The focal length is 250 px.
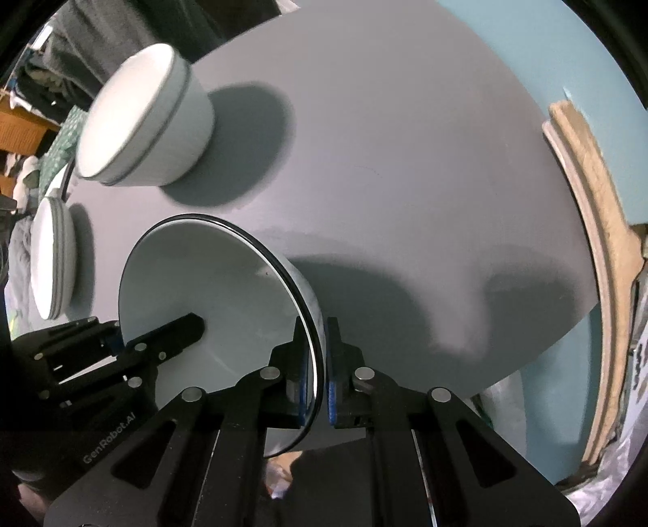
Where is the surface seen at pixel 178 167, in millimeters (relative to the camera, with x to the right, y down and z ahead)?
(-103, -73, 160)

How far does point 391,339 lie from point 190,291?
0.124 m

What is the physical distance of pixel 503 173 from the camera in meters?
0.129

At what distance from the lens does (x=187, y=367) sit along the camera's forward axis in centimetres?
12.6

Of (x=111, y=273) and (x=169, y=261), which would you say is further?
(x=111, y=273)

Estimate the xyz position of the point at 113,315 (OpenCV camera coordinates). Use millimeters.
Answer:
(-219, 57, 204)

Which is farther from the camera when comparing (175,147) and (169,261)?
(175,147)

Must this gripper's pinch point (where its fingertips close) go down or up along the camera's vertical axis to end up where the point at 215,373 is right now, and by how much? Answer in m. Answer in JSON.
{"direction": "down", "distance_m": 0.032}

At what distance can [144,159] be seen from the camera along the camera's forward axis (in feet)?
0.397

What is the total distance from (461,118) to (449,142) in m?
0.026

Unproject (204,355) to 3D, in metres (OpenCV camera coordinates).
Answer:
(-0.068, 0.057, 0.137)

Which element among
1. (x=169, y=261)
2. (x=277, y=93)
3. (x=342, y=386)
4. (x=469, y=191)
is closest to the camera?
(x=342, y=386)

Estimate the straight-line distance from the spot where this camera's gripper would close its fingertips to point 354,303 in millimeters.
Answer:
35

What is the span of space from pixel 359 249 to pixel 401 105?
10.9 centimetres

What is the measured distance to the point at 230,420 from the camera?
54 millimetres

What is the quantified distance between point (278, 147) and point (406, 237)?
10.7 cm

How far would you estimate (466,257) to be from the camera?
137 mm

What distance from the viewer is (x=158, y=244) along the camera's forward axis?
0.331ft

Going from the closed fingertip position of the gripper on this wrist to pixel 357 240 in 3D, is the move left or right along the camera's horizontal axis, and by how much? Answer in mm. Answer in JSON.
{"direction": "right", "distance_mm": 26}

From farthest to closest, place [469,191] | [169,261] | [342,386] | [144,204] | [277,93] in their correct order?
[144,204] > [277,93] > [469,191] > [169,261] > [342,386]

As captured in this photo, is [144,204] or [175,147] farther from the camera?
[144,204]

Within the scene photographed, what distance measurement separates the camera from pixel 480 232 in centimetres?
13.5

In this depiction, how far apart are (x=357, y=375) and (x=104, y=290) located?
283mm

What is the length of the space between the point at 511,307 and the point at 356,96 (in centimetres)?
18.5

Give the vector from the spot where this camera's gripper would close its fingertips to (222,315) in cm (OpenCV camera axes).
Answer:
(-5.5, -0.6, 0.8)

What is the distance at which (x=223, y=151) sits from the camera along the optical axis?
17.3 centimetres

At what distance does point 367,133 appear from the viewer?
150 millimetres
